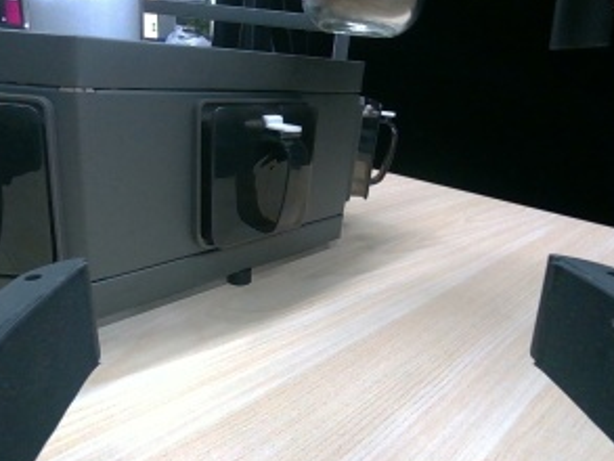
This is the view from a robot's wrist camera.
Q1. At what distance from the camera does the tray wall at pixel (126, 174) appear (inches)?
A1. 8.1

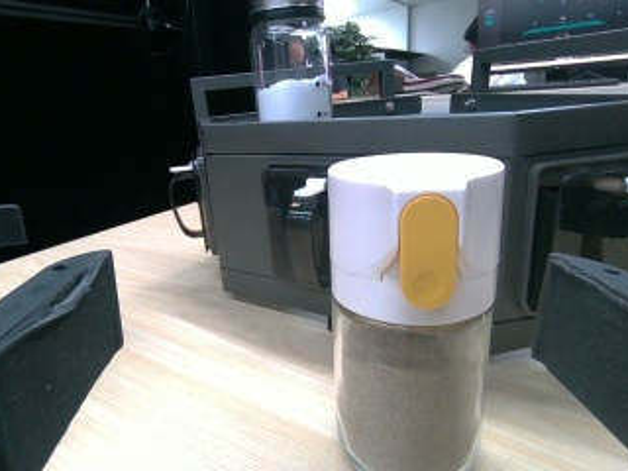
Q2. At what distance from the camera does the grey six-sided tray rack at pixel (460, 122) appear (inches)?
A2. 8.2

